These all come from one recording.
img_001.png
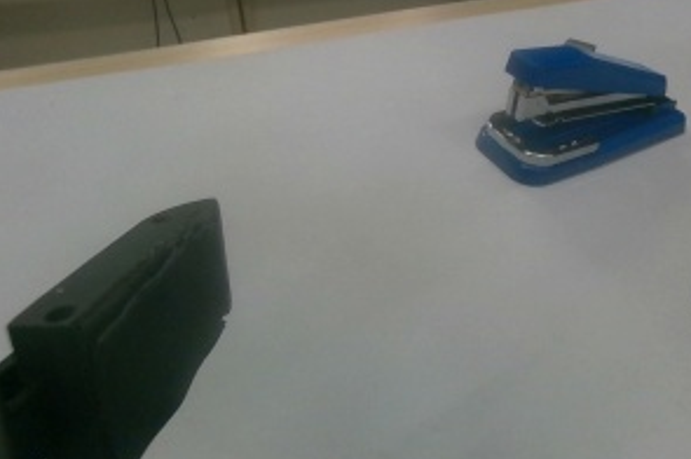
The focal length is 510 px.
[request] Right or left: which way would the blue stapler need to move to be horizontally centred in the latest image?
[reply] left
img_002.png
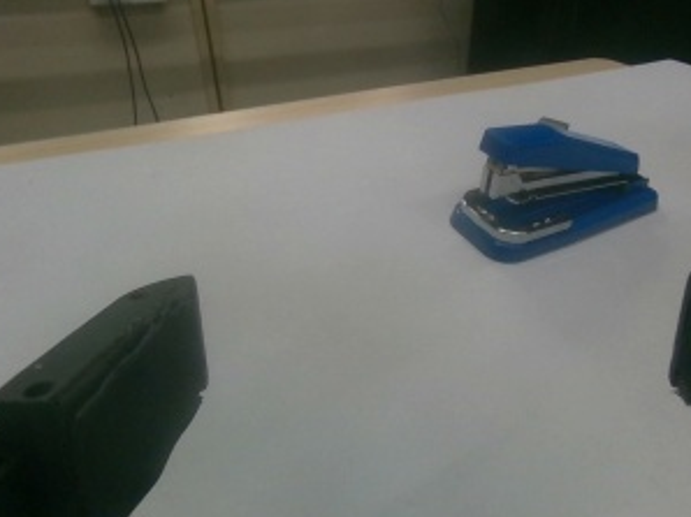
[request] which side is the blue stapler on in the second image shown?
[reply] right
